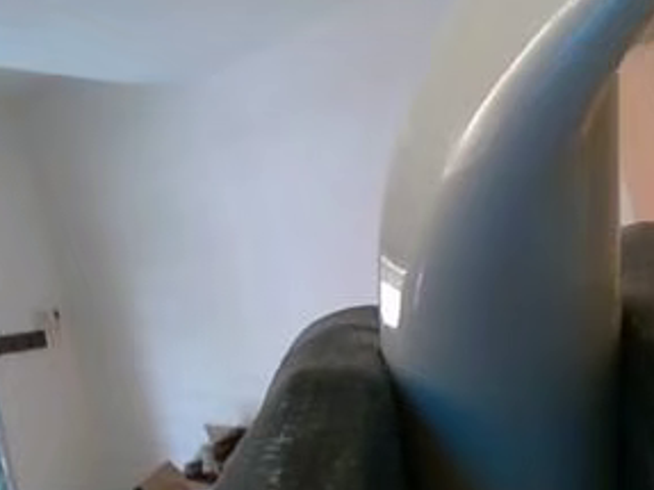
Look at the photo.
Depth estimate for the spot at pixel (429, 219), please. Give it in millimeters.

69

what depth is the spot at pixel (440, 313) at
Give it in millimeters.

71

Work out how far the spot at pixel (440, 313) is from the spot at pixel (525, 203). Give it in millimeters.

11

what is distance between the spot at pixel (623, 486) and the spot at pixel (429, 219)
Give it in millimeters.

28

depth of the spot at pixel (623, 486)
Give it in millimeters.

74

Estimate the camera's range to the spot at pixel (573, 443). Give it in millimeters.

73

What is the true 3D distance from the spot at pixel (573, 443) to the spot at pixel (627, 358) in millimeters?

8

